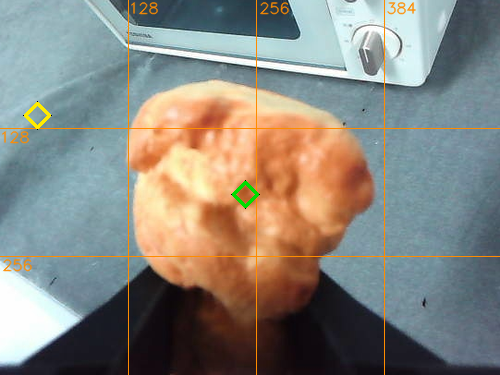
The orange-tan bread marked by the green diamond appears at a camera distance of 8 cm.
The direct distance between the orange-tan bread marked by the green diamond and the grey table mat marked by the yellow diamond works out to 59 cm.
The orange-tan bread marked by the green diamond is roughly 5 cm across.
